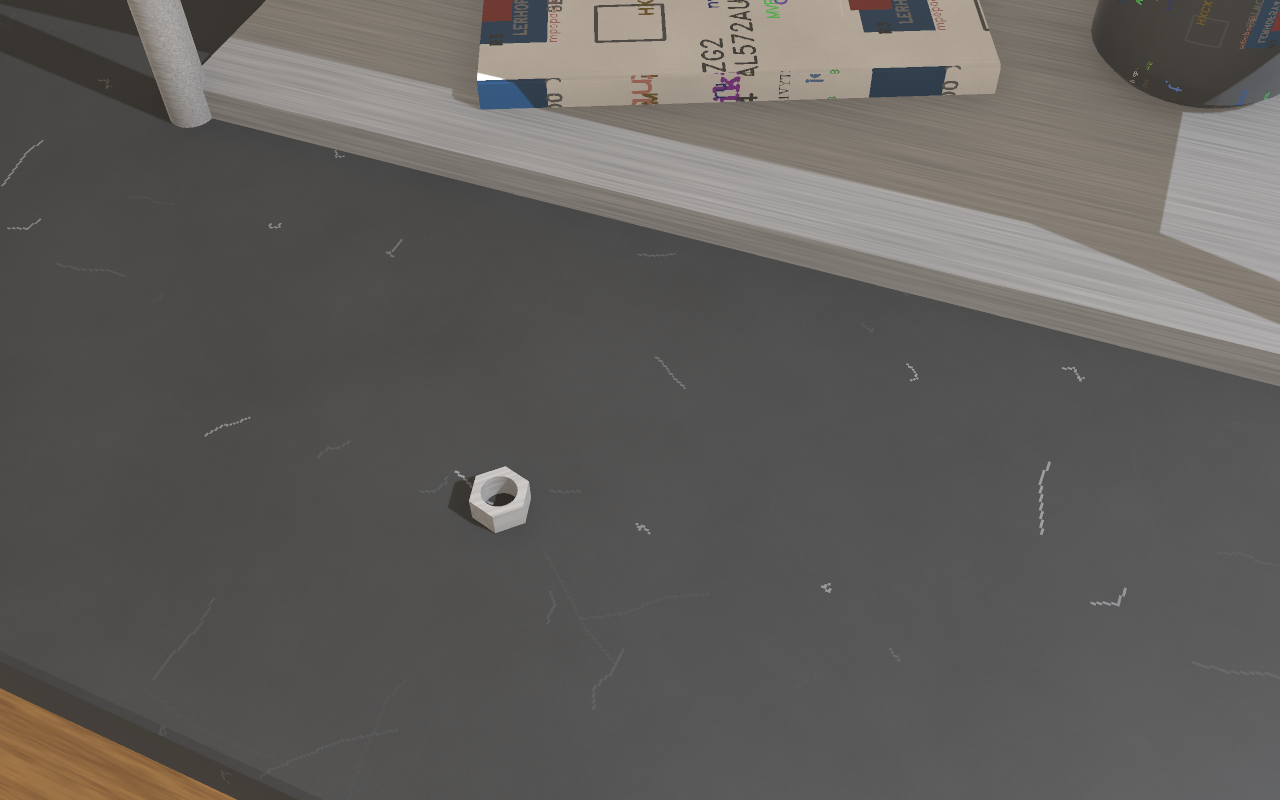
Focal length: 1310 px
is pixel (569, 45) behind pixel (150, 662) depth-wise
Write 1 for yes and 0 for no. 1
Find the depth of the nut seen at (497, 486). Use mm. Tell me briefly. The depth is 391 mm.
is pixel (81, 704) closer than 670 mm to the camera
Write 1 for yes and 0 for no. 1
Pixel (435, 612) further away than pixel (809, 366)? Write 1 for yes and 0 for no. 0
